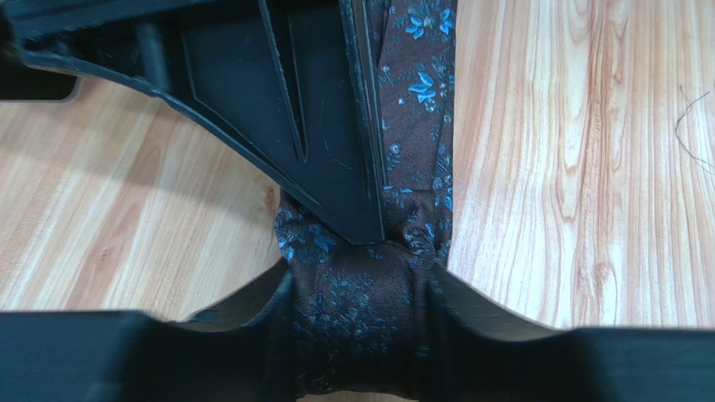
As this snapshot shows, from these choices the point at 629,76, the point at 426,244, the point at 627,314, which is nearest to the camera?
the point at 426,244

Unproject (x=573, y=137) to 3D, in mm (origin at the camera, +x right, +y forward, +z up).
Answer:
(102, 175, 32)

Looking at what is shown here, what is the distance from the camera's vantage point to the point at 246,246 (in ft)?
0.509

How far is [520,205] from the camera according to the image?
0.537 ft

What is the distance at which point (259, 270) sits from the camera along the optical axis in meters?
0.152

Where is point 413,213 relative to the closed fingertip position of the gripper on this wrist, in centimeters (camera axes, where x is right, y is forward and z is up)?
(1.8, -2.8, 1.6)

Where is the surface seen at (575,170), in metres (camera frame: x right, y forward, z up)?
(0.100, 0.170, 0.016)

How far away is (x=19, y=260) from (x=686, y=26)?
1.136 feet

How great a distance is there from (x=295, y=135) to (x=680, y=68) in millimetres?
210

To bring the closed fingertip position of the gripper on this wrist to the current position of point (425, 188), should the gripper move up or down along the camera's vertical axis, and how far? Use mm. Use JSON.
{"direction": "up", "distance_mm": 24}

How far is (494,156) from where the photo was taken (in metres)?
0.171

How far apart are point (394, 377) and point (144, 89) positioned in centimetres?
10.8

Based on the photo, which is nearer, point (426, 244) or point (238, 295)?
point (238, 295)

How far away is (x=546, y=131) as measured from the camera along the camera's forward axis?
17.5 cm

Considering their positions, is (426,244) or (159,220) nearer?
(426,244)

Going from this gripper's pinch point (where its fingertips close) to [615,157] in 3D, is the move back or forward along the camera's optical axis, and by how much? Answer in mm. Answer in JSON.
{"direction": "forward", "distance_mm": 23}

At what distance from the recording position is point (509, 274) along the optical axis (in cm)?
15.4

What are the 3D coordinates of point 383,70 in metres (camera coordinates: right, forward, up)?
(0.007, 0.129, 0.048)

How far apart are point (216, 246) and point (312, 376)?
0.248ft

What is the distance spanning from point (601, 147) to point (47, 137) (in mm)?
263

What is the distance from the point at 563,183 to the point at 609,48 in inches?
3.40

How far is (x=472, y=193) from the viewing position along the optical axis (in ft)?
0.541

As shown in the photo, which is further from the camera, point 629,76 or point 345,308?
point 629,76

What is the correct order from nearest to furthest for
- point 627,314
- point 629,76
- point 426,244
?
point 426,244
point 627,314
point 629,76

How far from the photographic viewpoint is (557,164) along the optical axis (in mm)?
170

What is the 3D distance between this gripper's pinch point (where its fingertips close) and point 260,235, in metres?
0.044

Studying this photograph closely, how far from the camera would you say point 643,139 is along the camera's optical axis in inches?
6.90
